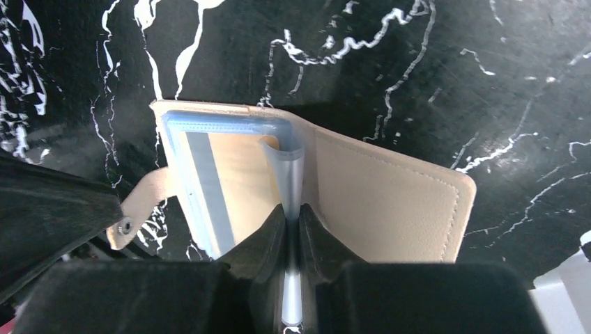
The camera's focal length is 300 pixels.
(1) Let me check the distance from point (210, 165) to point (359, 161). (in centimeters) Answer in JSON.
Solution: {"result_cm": 8.1}
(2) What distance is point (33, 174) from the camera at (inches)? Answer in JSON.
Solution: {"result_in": 4.1}
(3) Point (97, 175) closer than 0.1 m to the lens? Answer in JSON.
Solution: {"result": false}
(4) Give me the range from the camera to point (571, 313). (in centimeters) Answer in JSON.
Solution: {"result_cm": 13.5}
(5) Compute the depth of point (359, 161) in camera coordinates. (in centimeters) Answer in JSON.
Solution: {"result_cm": 13.5}
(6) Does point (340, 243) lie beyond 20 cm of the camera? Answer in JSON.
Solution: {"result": false}
